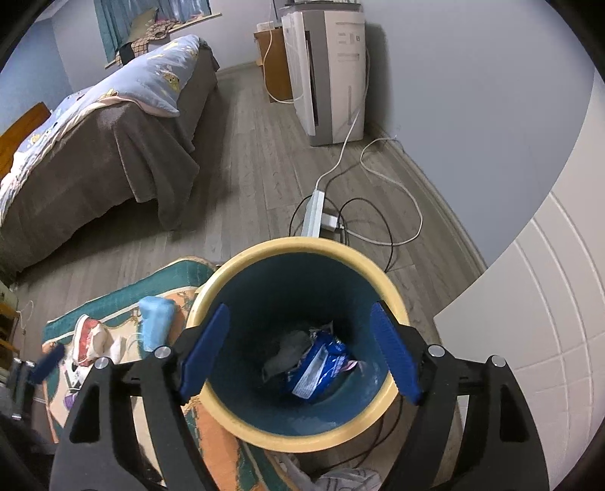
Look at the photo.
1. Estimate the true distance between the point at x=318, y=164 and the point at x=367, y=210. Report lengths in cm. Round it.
~28cm
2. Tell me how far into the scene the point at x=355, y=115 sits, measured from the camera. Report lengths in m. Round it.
0.79m or so.
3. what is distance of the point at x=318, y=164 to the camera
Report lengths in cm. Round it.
The depth is 82cm.
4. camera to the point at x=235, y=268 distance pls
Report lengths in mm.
I'd estimate 294mm.
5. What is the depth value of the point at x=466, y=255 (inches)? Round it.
Its depth is about 20in.
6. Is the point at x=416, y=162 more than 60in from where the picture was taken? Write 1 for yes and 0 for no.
0
